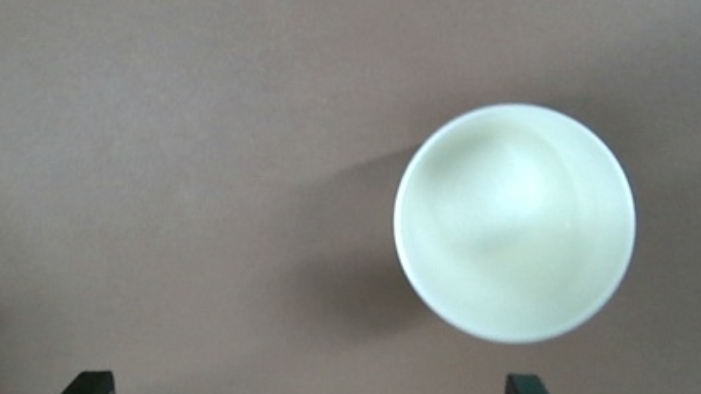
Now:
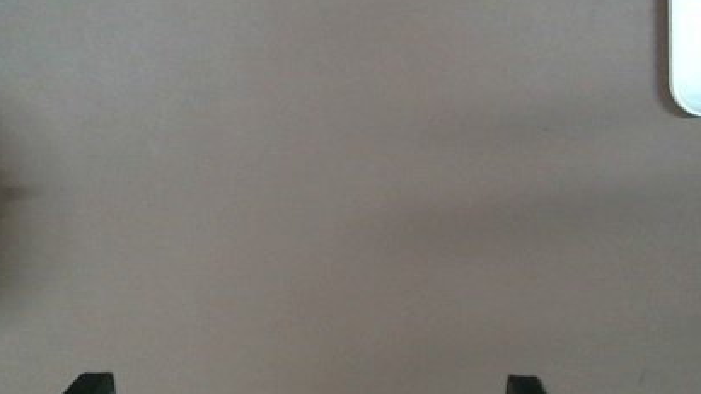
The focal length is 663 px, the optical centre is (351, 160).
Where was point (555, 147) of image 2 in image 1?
out of view
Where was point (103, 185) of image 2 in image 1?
[112, 283]
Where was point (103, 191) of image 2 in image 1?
[114, 295]
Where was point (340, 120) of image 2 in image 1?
[526, 69]
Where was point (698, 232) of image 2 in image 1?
out of view
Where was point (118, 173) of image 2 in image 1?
[134, 255]
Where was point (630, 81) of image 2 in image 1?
out of view
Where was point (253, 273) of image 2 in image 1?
out of view
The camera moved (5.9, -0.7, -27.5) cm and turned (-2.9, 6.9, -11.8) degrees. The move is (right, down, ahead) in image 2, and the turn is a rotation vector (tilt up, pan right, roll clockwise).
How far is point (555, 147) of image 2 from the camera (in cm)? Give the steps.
Same point in image 1: out of view, so can't triangulate
Depth by eye ≈ 58.6 cm
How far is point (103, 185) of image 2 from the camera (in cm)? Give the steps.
Same point in image 1: (112, 283)
Lens distortion: small
Without the rotation = (112, 283) rotated by (2.9, -6.9, 11.8) degrees = (2, 192)
Disparity in x = 2 - 103 = -101 px
Pixels from centre = 2 - 351 = -349 px
Depth = (focal length × move right - pixels from centre × move ahead) / disparity = (663 × 5.9 - (-349) × (-27.5)) / (-101) = (3911.7 - 9597.5) / (-101) = -5685.8 / (-101) = 56.3 cm
